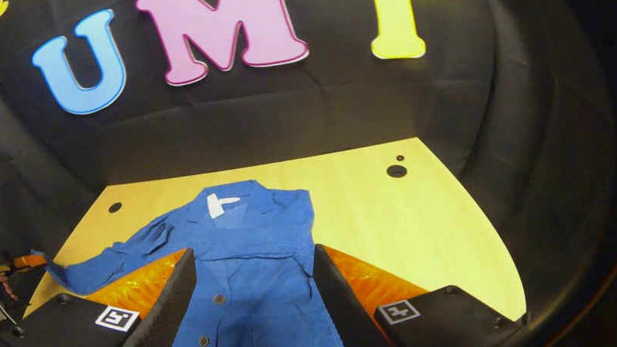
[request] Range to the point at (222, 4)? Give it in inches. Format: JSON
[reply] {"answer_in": 15.3}
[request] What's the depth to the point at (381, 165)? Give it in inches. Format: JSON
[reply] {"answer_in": 26.5}
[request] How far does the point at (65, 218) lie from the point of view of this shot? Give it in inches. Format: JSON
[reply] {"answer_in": 25.0}
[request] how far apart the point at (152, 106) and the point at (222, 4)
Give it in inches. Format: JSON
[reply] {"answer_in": 14.3}
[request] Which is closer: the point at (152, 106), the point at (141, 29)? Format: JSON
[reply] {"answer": "point at (141, 29)"}
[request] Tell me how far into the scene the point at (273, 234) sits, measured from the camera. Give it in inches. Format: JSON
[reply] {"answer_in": 19.7}
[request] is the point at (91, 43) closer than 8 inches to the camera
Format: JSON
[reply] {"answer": false}
